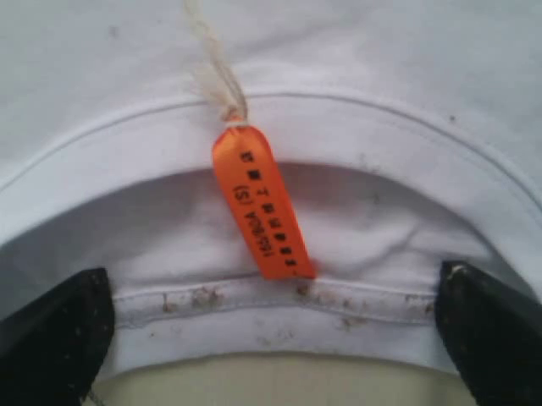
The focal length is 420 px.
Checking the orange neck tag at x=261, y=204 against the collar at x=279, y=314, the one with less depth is the orange neck tag.
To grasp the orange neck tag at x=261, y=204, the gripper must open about 1.4 centimetres.
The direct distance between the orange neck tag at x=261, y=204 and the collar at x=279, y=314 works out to 4.3 centimetres.
